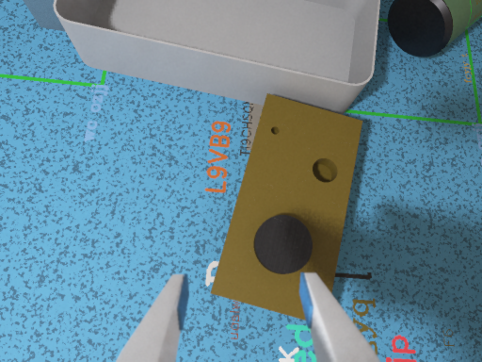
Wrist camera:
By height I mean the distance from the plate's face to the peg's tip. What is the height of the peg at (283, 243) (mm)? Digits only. 7
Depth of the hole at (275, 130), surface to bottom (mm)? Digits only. 5
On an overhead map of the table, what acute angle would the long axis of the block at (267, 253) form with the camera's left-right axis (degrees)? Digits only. 75
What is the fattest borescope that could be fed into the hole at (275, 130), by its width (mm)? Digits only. 7
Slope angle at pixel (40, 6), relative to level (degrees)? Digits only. 90
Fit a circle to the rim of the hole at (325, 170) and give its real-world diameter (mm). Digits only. 20
